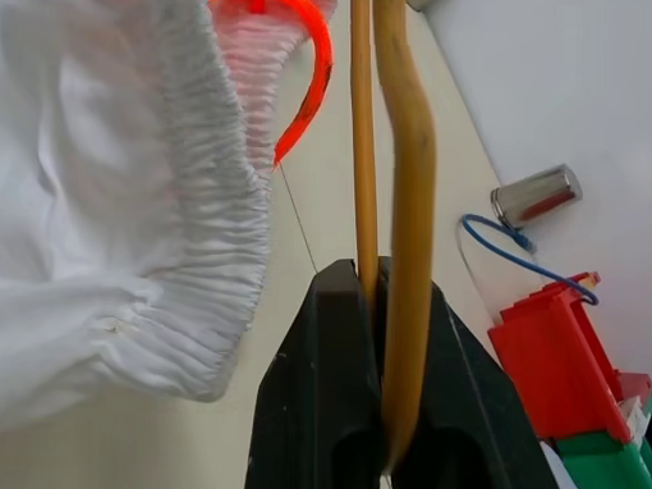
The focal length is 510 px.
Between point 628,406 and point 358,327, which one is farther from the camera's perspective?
point 628,406

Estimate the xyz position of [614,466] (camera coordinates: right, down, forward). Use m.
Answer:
(0.230, 0.177, 0.405)

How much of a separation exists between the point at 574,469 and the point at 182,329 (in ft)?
1.455

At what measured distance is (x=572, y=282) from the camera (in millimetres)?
460

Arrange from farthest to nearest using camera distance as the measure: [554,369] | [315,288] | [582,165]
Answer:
[582,165] > [554,369] > [315,288]

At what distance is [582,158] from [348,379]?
0.618 metres

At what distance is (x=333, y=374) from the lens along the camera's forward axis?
62mm

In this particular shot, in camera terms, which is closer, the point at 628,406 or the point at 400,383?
the point at 400,383

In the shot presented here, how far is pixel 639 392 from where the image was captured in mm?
466

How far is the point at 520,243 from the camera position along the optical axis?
23.78 inches

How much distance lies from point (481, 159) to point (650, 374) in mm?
305

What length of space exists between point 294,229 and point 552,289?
27.6 centimetres

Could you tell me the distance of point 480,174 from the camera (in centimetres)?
60.9

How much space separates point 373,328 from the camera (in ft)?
0.246

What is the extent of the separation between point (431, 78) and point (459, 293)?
302 mm

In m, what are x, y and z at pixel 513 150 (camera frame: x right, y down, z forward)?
(0.239, -0.120, 0.639)

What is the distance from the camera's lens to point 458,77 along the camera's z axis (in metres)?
0.682

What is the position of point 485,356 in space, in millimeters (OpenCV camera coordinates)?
(21, 15, 67)

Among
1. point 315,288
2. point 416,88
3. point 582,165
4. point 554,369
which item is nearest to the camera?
point 416,88

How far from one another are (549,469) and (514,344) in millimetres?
422

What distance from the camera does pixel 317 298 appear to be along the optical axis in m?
0.074

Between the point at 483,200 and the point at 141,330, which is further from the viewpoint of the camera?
the point at 483,200

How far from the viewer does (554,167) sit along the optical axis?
57.9cm
